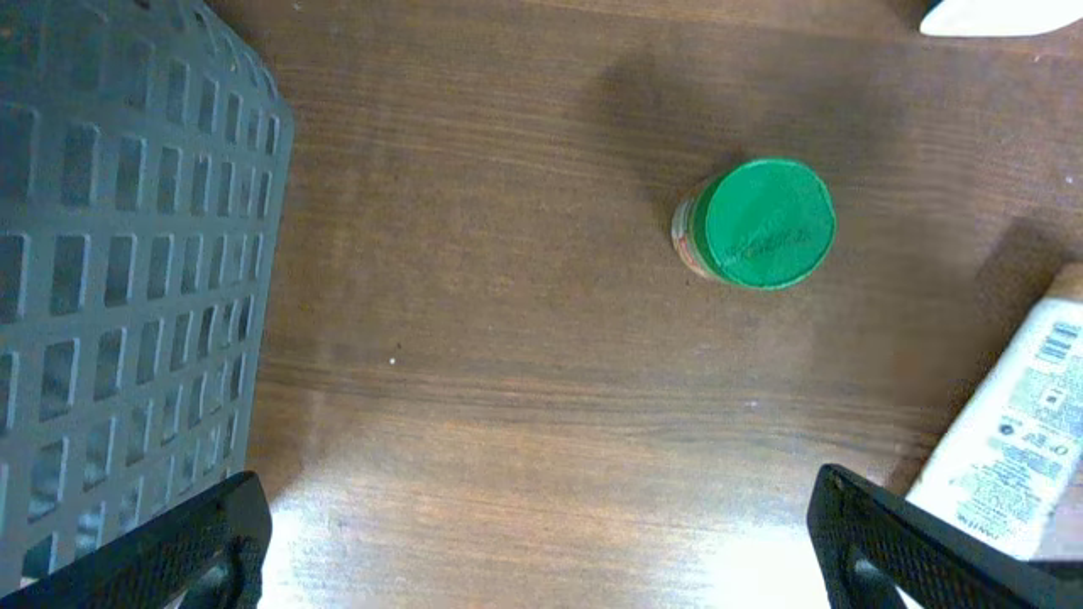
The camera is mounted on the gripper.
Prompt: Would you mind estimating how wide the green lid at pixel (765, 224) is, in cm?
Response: Approximately 7cm

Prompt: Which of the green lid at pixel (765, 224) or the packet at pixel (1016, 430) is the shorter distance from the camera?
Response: The green lid

